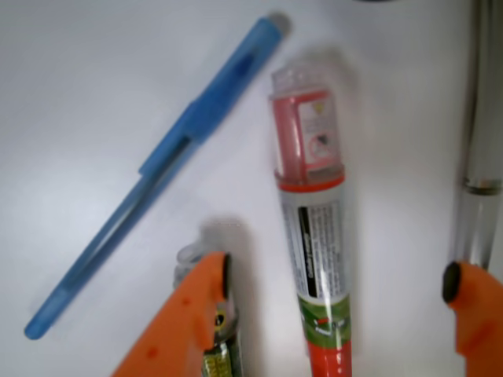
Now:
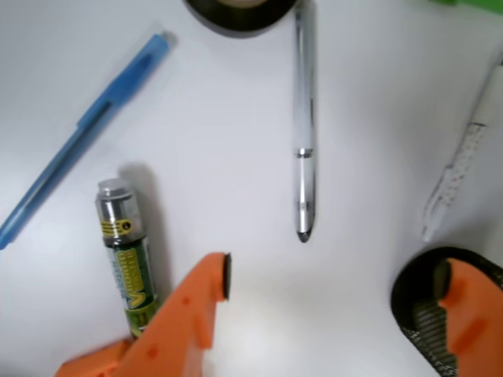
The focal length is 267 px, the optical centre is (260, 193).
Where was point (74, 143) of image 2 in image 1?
[137, 198]
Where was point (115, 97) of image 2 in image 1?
[196, 129]
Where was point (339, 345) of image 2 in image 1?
out of view
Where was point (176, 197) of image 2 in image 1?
[277, 261]
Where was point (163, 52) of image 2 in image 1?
[272, 45]
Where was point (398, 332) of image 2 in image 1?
out of view
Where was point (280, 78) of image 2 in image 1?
[450, 73]
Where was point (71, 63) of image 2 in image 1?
[126, 77]
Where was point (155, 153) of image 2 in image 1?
[249, 202]
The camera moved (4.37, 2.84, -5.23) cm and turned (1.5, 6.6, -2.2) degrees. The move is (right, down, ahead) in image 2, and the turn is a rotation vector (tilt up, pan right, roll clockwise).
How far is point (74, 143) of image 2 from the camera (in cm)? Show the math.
Match in image 1: (137, 198)
Lens distortion: small
Corrected for the turn = (137, 198) rotated by (-1.5, -6.6, 2.2) degrees = (97, 200)
Shift in y = 200 − 143 = 57 px
Pixels from centre = 200 − 193 = 7 px
Depth = (focal length × move down − pixels from centre × move ahead) / shift = (267 × 2.84 − 7 × (-5.23)) / 57 = (758.28 − (-36.61)) / 57 = 794.89 / 57 = 13.9 cm
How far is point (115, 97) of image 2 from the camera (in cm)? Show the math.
Match in image 1: (196, 129)
Lens distortion: small
Corrected for the turn = (196, 129) rotated by (-1.5, -6.6, 2.2) degrees = (165, 131)
Shift in x = 165 − 115 = 50 px
Pixels from centre = 165 − 260 = -95 px
Depth = (focal length × move right − pixels from centre × move ahead) / shift = (267 × 4.37 − (-95) × (-5.23)) / 50 = (1166.79 − 496.85) / 50 = 669.94 / 50 = 13.4 cm
